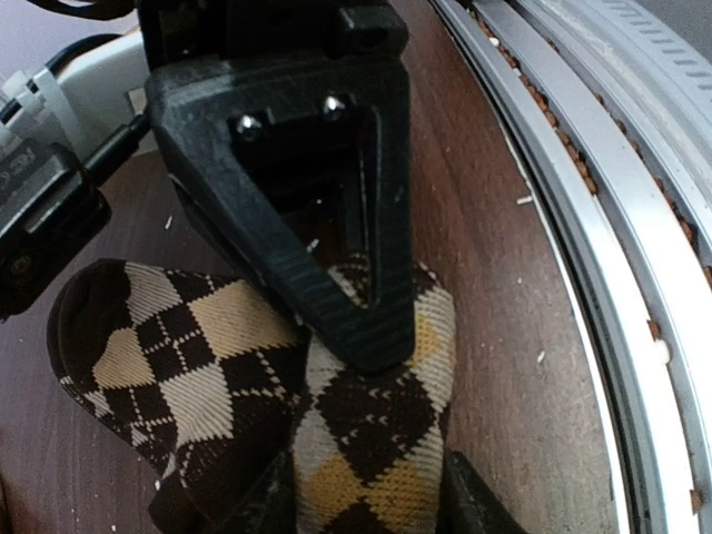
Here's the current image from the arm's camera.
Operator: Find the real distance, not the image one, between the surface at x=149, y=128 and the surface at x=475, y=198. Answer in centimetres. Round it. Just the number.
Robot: 12
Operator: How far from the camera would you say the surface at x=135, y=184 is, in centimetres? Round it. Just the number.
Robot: 23
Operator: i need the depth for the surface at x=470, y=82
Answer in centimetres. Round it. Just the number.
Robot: 17
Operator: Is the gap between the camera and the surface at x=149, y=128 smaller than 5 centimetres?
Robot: nope
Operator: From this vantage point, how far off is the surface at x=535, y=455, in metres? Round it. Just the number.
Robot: 0.09
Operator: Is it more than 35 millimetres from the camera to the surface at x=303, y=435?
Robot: yep
